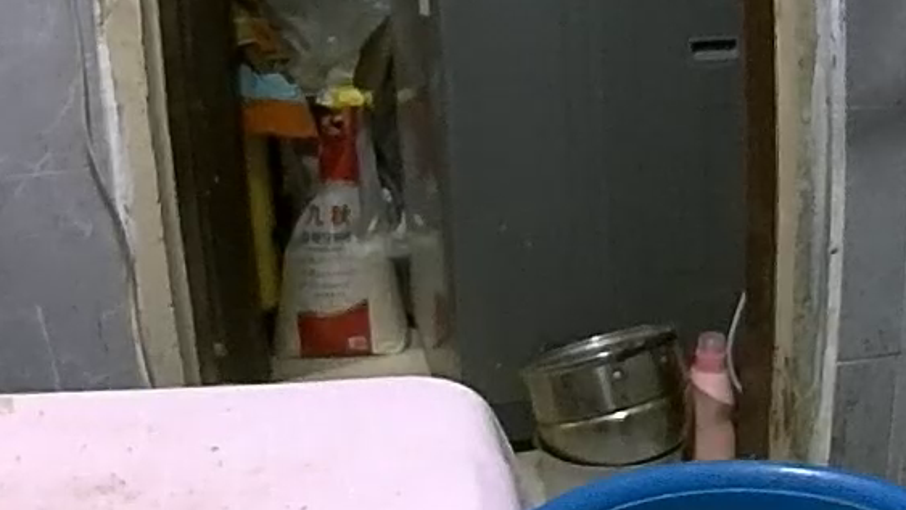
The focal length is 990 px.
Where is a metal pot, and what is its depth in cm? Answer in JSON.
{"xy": [610, 396], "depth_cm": 122.1}
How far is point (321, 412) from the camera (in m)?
0.538
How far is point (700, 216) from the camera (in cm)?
145.6
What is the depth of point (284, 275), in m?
1.935
